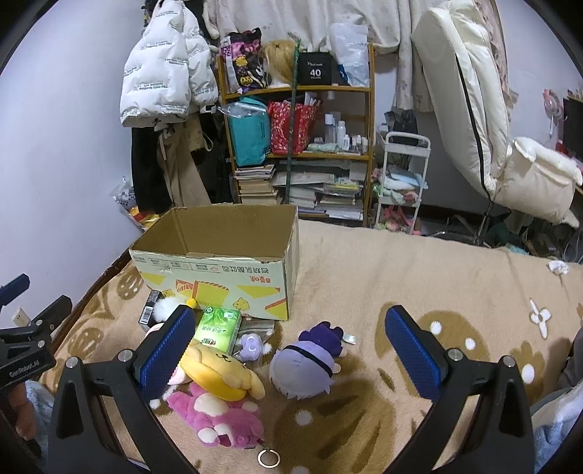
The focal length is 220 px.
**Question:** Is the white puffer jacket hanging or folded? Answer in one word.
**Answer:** Hanging

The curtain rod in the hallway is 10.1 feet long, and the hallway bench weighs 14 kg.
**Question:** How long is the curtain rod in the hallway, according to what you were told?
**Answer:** 10.1 feet

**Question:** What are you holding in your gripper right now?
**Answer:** Nothing

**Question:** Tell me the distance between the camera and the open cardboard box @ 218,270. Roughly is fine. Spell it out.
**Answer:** Two hundred sixty-four millimetres.

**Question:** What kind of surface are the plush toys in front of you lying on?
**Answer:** They are lying on a beige and brown patterned fabric cover.

